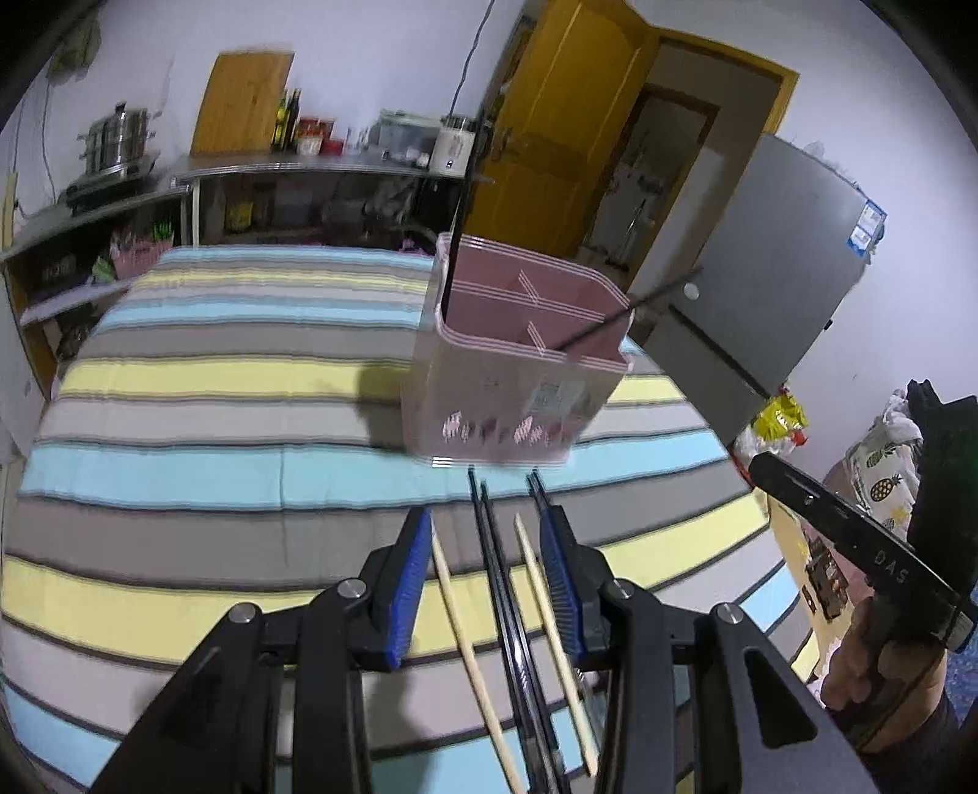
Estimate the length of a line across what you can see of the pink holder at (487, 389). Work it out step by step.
Real size ≈ 17.0 cm
Edges: (494, 462), (545, 256)
Size in pixels = √((545 − 494)² + (462 − 256)²) = 212 px
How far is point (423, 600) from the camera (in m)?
0.205
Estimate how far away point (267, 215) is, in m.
1.127
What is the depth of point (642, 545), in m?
0.284
